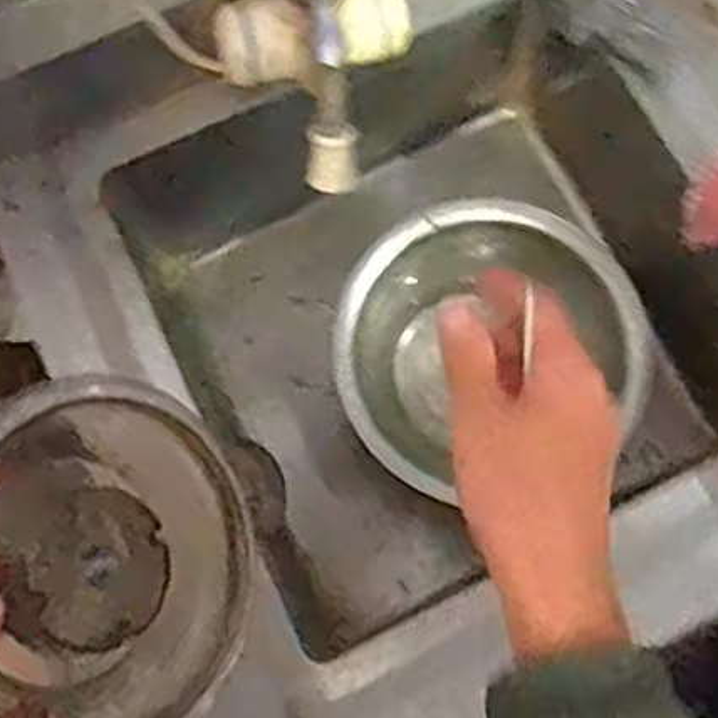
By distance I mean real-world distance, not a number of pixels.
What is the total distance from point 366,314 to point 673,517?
0.309 m

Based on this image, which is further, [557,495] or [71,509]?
[71,509]

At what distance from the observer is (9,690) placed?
0.466m

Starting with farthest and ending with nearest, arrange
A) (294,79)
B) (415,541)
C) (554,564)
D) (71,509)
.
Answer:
(415,541) > (294,79) > (71,509) > (554,564)

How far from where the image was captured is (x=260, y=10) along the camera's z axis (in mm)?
723

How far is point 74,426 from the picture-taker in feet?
1.595

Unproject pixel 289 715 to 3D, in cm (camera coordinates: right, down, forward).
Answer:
(-4.6, 23.7, 71.0)

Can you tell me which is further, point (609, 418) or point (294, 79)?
point (294, 79)

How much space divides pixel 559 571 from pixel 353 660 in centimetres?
32.8

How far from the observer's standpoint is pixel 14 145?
0.772 meters

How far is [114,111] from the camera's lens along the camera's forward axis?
0.788 metres

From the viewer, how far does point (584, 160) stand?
104.3cm

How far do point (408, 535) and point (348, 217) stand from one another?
321 millimetres

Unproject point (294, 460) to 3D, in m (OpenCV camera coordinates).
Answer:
(-0.063, 0.098, 1.017)

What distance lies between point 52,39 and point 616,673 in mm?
572

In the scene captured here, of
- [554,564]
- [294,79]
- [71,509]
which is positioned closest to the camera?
[554,564]

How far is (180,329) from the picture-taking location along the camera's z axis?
1025 mm

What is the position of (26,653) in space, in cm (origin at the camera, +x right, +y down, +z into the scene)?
(-15.0, 13.1, 47.6)

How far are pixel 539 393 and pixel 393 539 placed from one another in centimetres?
56.3

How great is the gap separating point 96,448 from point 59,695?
0.361ft

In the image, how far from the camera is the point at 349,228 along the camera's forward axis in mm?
1042

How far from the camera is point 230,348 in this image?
1.024m

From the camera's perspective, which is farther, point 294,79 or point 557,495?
point 294,79
